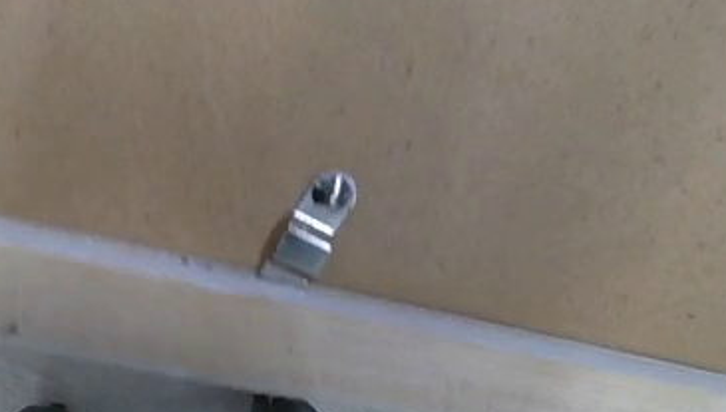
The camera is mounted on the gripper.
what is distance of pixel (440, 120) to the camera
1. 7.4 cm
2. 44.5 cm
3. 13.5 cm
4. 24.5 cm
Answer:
3. 13.5 cm
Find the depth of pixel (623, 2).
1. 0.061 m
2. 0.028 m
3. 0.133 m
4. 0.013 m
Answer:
3. 0.133 m
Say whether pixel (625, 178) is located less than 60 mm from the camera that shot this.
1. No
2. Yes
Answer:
1. No
